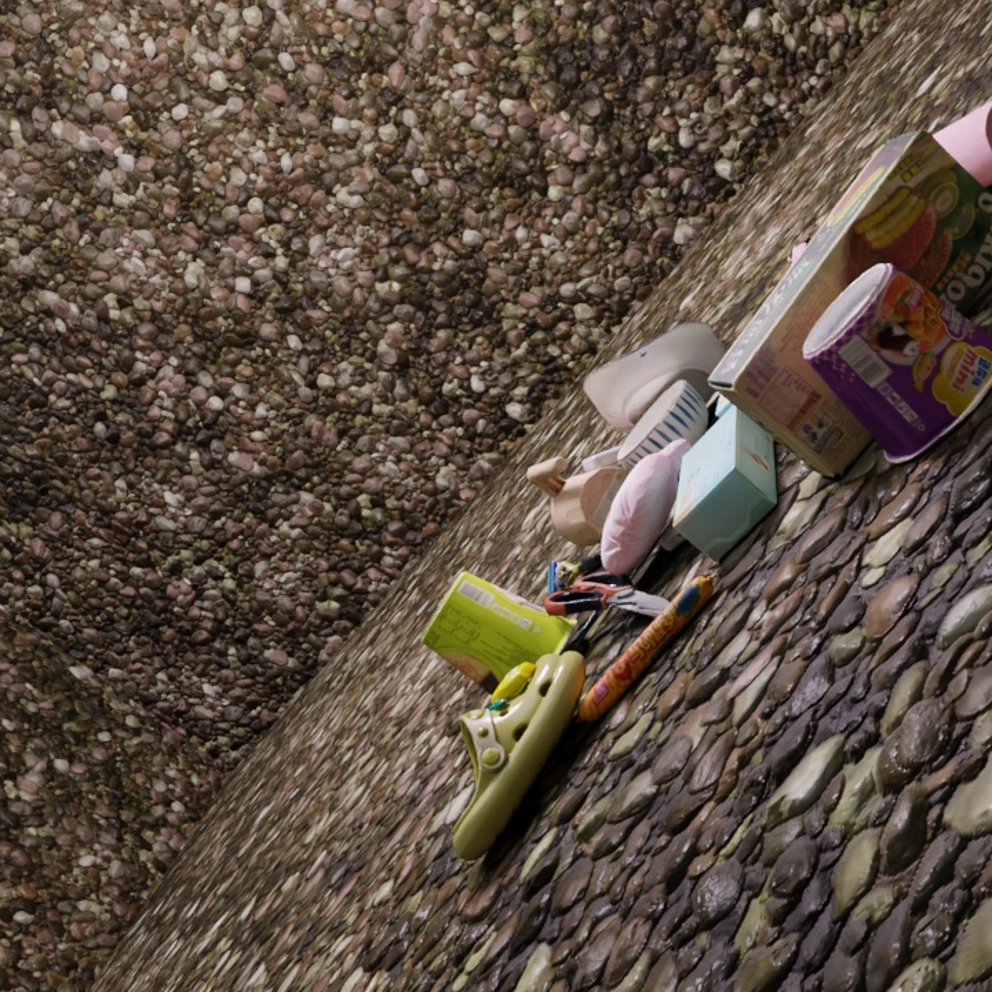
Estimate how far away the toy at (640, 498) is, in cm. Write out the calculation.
Edge pixels: (670, 442), (616, 575)
True span across the view ≈ 13.7 cm
Span in the image = √((670 − 616)² + (575 − 442)²) = 144 px
Focal length ≈ 1260 px
Depth = focal length × true span / span in the image = 1260 × 13.7 / 144 = 119.9 cm
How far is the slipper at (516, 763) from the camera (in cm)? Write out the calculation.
Edge pixels: (577, 651), (453, 851)
True span across the view ≈ 19.0 cm
Span in the image = √((577 − 453)² + (851 − 651)²) = 235 px
Depth = focal length × true span / span in the image = 1260 × 19.0 / 235 = 101.9 cm
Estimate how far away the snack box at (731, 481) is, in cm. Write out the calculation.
Edge pixels: (767, 432), (679, 535)
True span across the view ≈ 11.7 cm
Span in the image = √((767 − 679)² + (535 − 432)²) = 135 px
Depth = focal length × true span / span in the image = 1260 × 11.7 / 135 = 109.2 cm
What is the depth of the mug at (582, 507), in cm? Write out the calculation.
Edge pixels: (526, 474), (626, 474)
True span across the view ≈ 11.2 cm
Span in the image = 626 − 526 = 100 px
Depth = focal length × true span / span in the image = 1260 × 11.2 / 100 = 141.1 cm
